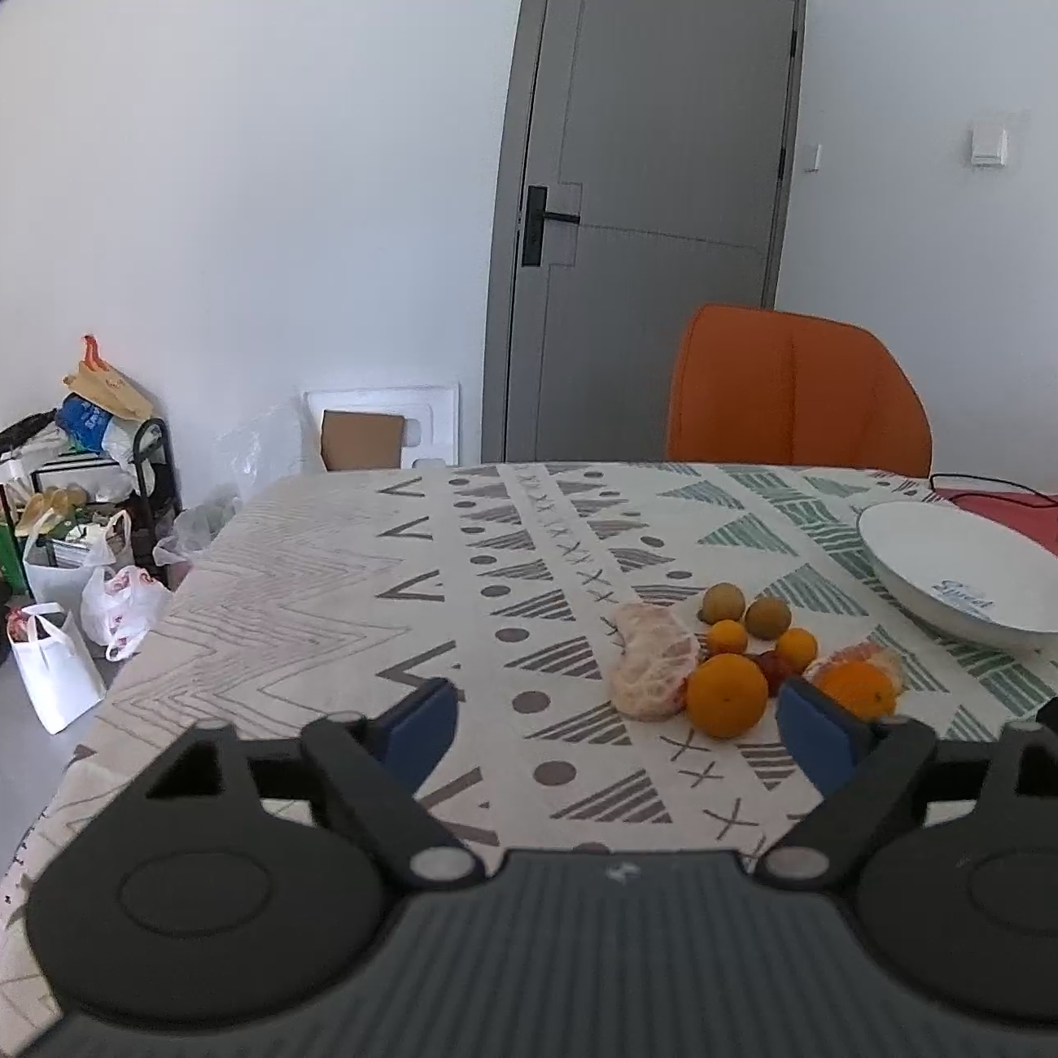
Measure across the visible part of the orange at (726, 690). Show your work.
Physical span: about 4.0 cm
Edges: (726, 653), (726, 738)
Span in the image = 738 - 653 = 85 px
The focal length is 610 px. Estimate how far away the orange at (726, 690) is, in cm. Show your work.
Distance from the camera = focal length * physical span / span in the image = 610 * 4.0 / 85 = 28.7 cm
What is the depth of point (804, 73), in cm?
141.2
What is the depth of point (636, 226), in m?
1.576
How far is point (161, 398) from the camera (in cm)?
136.8
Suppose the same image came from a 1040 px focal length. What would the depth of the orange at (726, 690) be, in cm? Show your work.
Distance from the camera = focal length * physical span / span in the image = 1040 * 4.0 / 85 = 48.9 cm
